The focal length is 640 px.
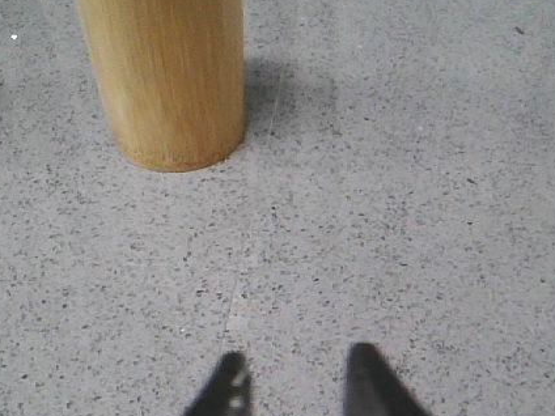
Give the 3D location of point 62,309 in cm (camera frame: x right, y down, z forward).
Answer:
(-10.1, 4.8, 30.5)

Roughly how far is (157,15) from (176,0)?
0.01m

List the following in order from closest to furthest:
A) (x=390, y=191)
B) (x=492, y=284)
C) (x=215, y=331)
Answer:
1. (x=215, y=331)
2. (x=492, y=284)
3. (x=390, y=191)

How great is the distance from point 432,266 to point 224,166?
13.1cm

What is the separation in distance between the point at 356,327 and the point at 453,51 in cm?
24.8

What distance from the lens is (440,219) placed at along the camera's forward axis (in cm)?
34.8

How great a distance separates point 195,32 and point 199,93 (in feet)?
0.12

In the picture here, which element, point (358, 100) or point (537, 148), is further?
point (358, 100)

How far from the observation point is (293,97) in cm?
42.1

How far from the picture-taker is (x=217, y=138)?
1.189ft

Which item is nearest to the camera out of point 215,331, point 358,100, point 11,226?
point 215,331

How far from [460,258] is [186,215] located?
0.15 metres

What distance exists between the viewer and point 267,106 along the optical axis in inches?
16.27

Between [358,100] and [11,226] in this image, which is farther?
[358,100]

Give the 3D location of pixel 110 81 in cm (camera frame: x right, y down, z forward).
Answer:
(-8.4, -6.4, 33.1)

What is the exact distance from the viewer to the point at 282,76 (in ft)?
1.43

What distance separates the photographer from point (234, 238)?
0.34 m

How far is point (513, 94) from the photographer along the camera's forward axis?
16.79 inches

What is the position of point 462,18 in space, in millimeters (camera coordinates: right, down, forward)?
(141, -143, 490)

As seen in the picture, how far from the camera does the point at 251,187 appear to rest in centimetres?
36.2

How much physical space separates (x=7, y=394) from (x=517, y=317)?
232 millimetres

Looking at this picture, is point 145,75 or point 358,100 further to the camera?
point 358,100

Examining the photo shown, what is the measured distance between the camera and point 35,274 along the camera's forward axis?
32.0 cm
